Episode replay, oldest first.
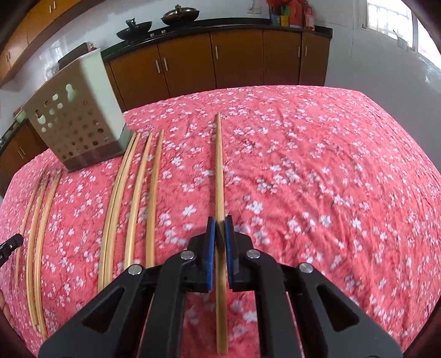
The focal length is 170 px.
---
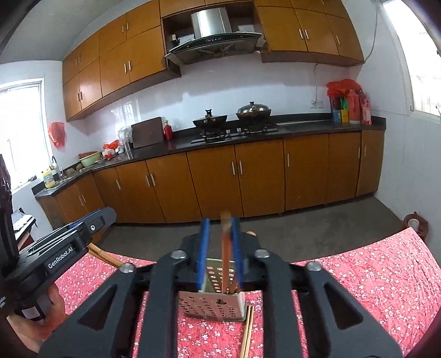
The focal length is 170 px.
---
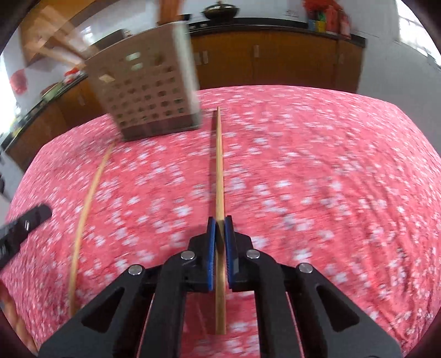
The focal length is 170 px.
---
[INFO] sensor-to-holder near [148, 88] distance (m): 0.166
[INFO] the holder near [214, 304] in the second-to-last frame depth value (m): 0.210
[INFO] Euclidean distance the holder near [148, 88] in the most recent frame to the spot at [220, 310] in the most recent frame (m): 0.224
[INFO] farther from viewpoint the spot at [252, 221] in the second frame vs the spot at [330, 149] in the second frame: spot at [252, 221] in the second frame
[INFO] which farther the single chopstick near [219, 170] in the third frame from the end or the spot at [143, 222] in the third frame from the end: single chopstick near [219, 170] in the third frame from the end
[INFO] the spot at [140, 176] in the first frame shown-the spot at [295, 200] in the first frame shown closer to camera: spot at [295, 200] in the first frame shown
